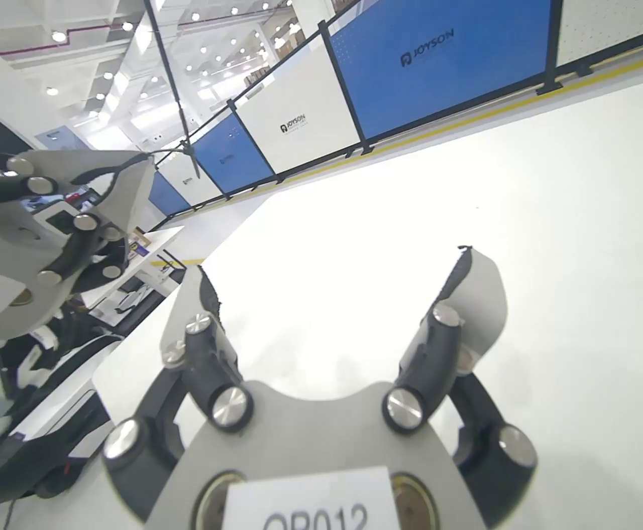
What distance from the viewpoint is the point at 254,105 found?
2.613 m

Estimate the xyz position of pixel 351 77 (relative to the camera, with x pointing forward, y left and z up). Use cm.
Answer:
(205.2, -23.8, 161.6)

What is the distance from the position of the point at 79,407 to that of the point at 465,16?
3.260m

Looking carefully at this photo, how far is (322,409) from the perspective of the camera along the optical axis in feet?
0.189

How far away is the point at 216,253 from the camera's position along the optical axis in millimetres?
550

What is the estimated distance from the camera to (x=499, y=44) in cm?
154.3

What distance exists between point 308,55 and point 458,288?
8.934ft

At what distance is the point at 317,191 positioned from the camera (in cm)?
54.6

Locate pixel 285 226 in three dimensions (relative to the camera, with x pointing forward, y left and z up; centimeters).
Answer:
(48.2, 8.4, 6.0)

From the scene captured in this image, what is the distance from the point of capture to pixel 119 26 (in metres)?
3.766

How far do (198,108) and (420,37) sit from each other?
4.729 metres

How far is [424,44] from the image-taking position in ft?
5.602

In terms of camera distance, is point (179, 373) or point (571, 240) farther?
point (571, 240)

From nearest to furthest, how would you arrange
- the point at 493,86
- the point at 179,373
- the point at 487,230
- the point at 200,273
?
the point at 179,373 < the point at 200,273 < the point at 487,230 < the point at 493,86

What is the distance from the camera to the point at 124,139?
14.393ft

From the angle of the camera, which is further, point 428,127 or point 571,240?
point 428,127

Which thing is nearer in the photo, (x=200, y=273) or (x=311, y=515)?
(x=311, y=515)

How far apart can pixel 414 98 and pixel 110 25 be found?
17.595 ft

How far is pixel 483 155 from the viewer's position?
33.6cm

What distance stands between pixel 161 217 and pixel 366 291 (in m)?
5.391

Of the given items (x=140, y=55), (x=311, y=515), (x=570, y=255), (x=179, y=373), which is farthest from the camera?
(x=140, y=55)

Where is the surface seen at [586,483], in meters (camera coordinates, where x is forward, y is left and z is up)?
(0.102, -0.121, -0.107)

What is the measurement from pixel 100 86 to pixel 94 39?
2.257 feet
